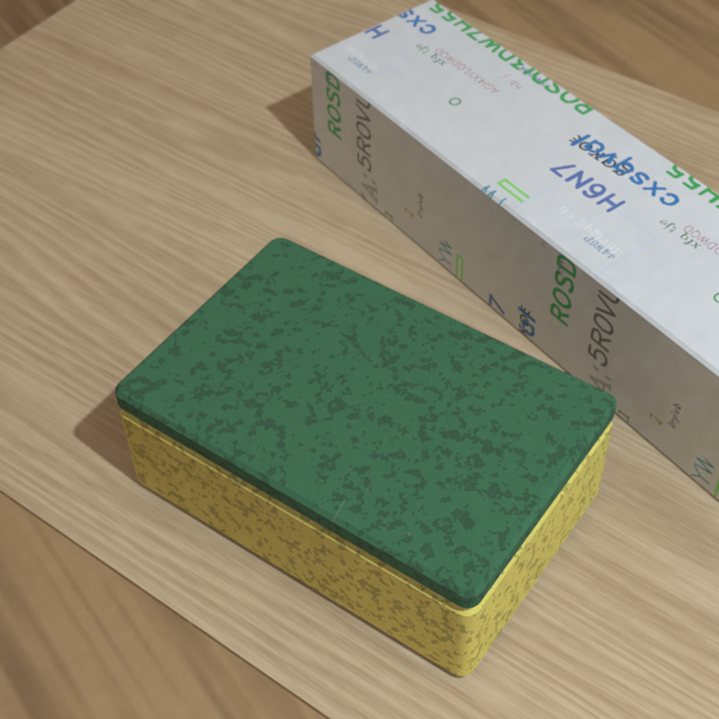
Give me the depth of the sponge at pixel (369, 447). 26.7 centimetres.
Find which of the spot at pixel (175, 121) and the spot at pixel (597, 148) lies farther from the camera. The spot at pixel (175, 121).
At what distance from the camera does the spot at pixel (195, 188) appear? 37.7 centimetres.
At what distance from the camera does the spot at pixel (375, 272) appear? 35.2 centimetres.
Work out how far the spot at pixel (19, 138) is from the camera's viewpoint. 39.5 centimetres.
Distance of the spot at pixel (19, 138) relative to the sponge at pixel (369, 447)? 18.9 centimetres.
